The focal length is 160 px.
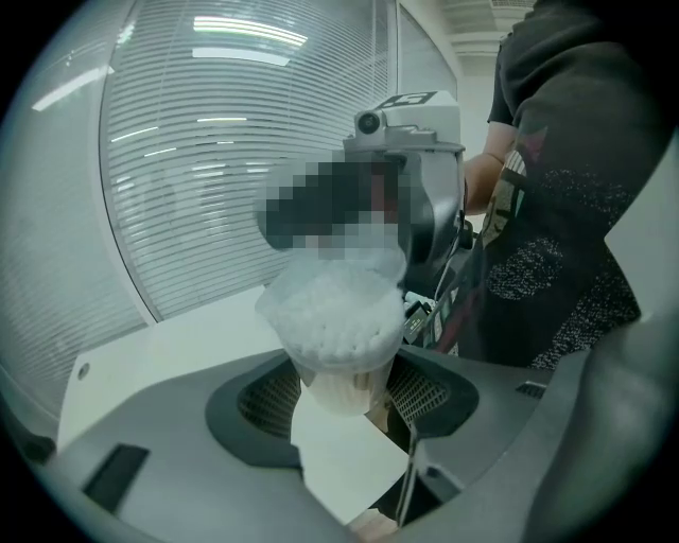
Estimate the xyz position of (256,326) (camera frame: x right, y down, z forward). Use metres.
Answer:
(-0.215, 0.142, 0.372)

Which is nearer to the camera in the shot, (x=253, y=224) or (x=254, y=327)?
(x=254, y=327)

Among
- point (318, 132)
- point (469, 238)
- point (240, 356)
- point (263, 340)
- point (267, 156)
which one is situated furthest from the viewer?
point (469, 238)

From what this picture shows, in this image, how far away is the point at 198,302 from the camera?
41.7 cm

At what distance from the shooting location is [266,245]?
508mm

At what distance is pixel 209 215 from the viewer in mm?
357

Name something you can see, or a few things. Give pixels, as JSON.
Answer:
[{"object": "cotton swab container", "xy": [337, 329]}]

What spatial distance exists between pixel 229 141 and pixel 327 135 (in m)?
0.321

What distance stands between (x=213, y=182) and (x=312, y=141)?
33.3 centimetres

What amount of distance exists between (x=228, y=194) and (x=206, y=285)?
0.288m

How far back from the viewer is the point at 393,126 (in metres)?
0.096

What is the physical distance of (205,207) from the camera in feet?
1.115

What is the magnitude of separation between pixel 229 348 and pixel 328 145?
0.682 m

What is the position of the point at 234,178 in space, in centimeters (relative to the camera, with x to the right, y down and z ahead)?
(-29.0, -25.5, 36.0)

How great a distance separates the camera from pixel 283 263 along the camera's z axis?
1.889 feet

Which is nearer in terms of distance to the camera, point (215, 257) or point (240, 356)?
point (240, 356)

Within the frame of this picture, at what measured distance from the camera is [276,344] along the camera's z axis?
0.332 m

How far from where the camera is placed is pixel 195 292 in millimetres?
401
